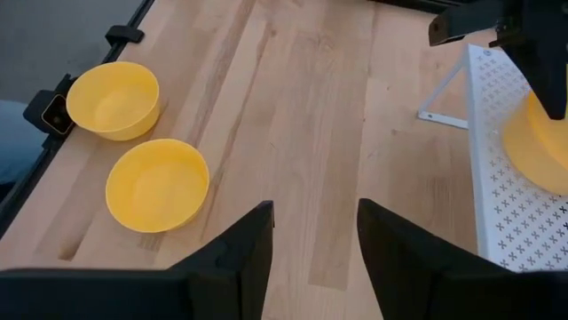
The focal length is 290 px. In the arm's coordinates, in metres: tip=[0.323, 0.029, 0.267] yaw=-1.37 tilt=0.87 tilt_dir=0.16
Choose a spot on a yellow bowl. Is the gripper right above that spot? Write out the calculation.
Yellow bowl: pixel (113, 105)
Where the gripper would land: (282, 287)
Offset right in the image ≈ -0.258 m
Offset up in the image ≈ 0.243 m
Image right, in the arm's axes = (cos(yaw), sin(yaw)) = (cos(-1.37), sin(-1.37)) = (0.199, -0.980)
Image up, in the arm's axes = (-sin(yaw), cos(yaw)) = (0.980, 0.199)
Move = offset right × image right + offset up × image up = -0.258 × (0.199, -0.980) + 0.243 × (0.980, 0.199) = (0.187, 0.301) m
Goal = tip + move = (0.323, 0.029) + (0.187, 0.301) = (0.510, 0.330) m
Distance to move = √(0.187² + 0.301²) = 0.354 m
Lined up (within 0.02 m)? 0.354 ≥ 0.02, so no
